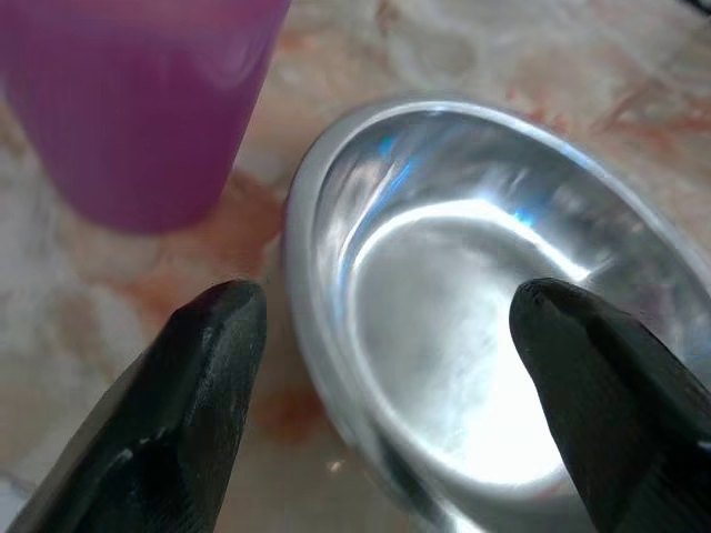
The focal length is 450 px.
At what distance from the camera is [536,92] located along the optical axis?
0.313 metres

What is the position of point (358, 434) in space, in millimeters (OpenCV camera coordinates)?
(0, 36, 98)

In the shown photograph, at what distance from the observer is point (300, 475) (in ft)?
0.407

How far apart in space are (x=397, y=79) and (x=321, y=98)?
0.192 ft

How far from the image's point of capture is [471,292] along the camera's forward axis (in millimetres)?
181

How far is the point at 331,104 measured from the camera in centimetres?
21.9

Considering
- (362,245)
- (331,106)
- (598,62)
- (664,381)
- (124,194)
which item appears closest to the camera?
(664,381)

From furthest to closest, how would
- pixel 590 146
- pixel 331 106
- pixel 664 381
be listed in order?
pixel 590 146, pixel 331 106, pixel 664 381

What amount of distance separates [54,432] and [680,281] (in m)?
0.219

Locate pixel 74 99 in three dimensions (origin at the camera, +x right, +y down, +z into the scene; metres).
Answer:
(-0.061, -0.036, 0.097)

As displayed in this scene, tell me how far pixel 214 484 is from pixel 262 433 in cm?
5.7

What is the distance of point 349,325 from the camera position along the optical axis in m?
0.153

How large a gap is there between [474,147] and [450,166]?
0.012 m

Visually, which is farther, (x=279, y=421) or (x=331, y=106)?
(x=331, y=106)

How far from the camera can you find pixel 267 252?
6.26 inches

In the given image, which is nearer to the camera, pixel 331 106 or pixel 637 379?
pixel 637 379

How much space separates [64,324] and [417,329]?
110 millimetres

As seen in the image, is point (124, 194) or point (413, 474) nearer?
point (413, 474)

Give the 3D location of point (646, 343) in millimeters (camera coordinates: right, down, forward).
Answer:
(44, 12, 70)

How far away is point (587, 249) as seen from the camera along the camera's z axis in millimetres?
193

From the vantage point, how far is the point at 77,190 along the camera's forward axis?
130mm

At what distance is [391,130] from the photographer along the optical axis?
0.156m

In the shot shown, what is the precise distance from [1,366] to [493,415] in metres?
0.145
